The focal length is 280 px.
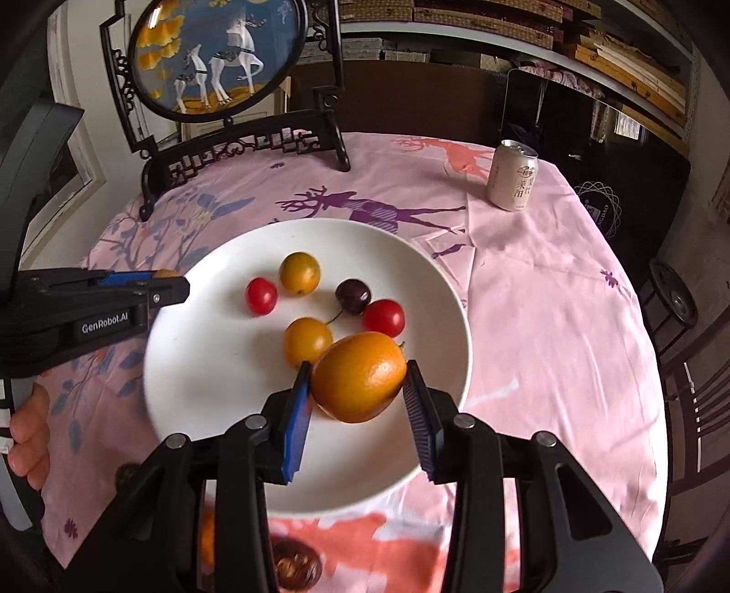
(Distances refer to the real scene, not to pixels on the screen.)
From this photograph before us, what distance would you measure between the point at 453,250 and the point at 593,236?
0.794 feet

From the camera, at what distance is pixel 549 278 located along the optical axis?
0.815 feet

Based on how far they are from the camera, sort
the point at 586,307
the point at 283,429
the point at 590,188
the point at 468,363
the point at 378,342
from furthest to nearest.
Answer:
the point at 590,188, the point at 586,307, the point at 468,363, the point at 378,342, the point at 283,429

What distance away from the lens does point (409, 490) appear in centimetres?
14.9

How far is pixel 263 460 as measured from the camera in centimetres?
6.5

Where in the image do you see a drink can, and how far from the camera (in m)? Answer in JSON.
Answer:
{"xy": [512, 175], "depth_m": 0.297}

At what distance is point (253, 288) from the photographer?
0.218 meters

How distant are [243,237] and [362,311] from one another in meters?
0.142

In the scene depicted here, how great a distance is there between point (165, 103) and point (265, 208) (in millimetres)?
287

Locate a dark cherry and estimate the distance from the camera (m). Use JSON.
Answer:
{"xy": [352, 295], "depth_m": 0.215}

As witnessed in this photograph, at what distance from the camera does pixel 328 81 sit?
0.860 meters

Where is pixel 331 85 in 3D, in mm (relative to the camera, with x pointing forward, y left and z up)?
(360, 48, 345)

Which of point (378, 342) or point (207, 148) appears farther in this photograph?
point (207, 148)

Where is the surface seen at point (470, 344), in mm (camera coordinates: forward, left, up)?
(179, -74, -31)

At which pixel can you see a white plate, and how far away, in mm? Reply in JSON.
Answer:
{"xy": [205, 365], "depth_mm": 202}

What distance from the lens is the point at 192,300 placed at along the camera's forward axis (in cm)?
22.6

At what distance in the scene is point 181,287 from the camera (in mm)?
159

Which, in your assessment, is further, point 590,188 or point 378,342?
point 590,188

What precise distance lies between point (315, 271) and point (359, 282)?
0.039 metres

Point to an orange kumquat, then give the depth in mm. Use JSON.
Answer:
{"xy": [360, 377], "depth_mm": 100}

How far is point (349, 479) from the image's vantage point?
0.144 metres
